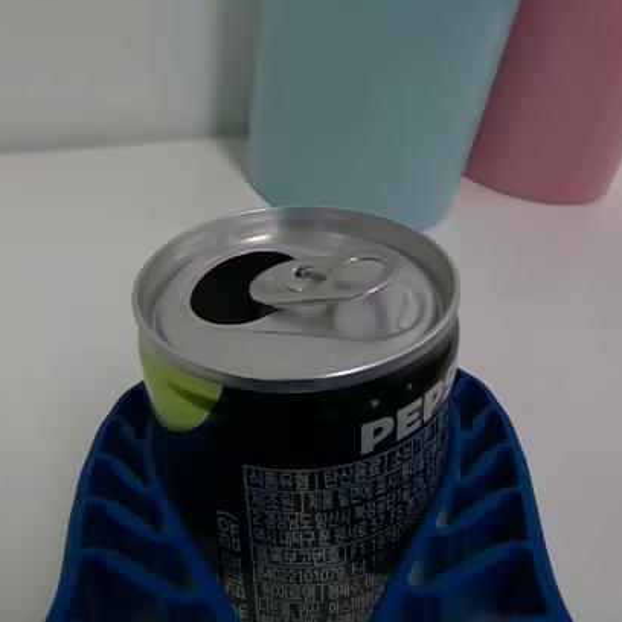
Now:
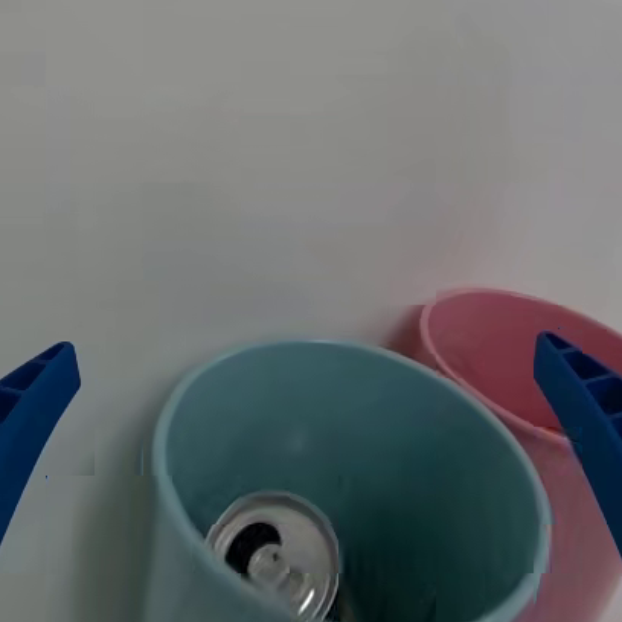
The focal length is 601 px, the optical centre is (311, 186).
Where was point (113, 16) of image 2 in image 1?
out of view
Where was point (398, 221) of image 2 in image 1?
out of view
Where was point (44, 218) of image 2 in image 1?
out of view
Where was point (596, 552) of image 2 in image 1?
out of view
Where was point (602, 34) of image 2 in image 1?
out of view
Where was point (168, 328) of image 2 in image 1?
out of view
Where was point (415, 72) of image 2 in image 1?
out of view
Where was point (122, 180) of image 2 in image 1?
out of view
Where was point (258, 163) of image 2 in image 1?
out of view
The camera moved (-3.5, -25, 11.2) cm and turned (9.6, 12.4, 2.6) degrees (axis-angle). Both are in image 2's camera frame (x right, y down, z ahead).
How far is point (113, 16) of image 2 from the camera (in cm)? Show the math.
In image 1: out of view, so can't triangulate
Estimated depth ≈ 21.6 cm
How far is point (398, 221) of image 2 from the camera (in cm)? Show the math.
In image 1: out of view, so can't triangulate
Estimated depth ≈ 35.5 cm
